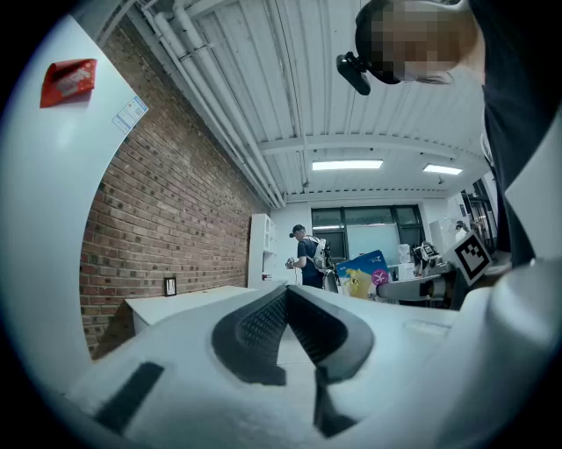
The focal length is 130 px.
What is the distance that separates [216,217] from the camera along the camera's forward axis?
1.52m

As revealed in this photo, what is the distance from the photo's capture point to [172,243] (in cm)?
91.1

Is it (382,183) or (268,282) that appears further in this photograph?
(382,183)

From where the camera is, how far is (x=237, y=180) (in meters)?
2.06

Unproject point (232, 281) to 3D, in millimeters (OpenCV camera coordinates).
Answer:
(-775, 839, 1734)

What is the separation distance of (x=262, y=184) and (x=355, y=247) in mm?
2921

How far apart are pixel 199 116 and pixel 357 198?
377.9cm

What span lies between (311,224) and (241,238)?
1932 mm

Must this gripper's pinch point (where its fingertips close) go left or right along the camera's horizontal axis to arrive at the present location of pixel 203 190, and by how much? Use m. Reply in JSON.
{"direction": "left", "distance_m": 0.923}

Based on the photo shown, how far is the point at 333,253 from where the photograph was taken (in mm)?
3431

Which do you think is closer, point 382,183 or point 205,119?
point 205,119

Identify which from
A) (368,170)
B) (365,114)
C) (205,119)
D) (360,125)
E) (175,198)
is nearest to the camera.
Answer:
(175,198)

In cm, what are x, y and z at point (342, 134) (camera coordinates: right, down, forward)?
(87.8, -139.7, 176.8)

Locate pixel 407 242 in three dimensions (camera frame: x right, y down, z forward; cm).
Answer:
(359.6, 58.1, 308.0)

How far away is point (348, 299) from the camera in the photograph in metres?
0.08

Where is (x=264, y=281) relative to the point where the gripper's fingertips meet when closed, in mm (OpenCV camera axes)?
(-359, 900, 1933)

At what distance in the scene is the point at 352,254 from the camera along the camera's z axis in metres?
3.34

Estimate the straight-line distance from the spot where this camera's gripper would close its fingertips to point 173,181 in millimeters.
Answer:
1345

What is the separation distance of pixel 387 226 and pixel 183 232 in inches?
181.27

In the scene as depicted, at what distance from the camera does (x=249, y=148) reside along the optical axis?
184.7 centimetres

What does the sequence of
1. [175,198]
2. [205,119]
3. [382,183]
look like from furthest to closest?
1. [382,183]
2. [205,119]
3. [175,198]

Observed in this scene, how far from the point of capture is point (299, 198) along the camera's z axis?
12.056ft

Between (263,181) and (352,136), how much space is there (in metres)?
1.71

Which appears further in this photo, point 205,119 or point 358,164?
point 358,164

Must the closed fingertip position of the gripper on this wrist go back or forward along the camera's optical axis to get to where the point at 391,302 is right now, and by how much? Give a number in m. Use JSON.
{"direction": "forward", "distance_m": 0.055}

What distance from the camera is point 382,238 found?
3309 millimetres

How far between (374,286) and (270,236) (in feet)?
8.48
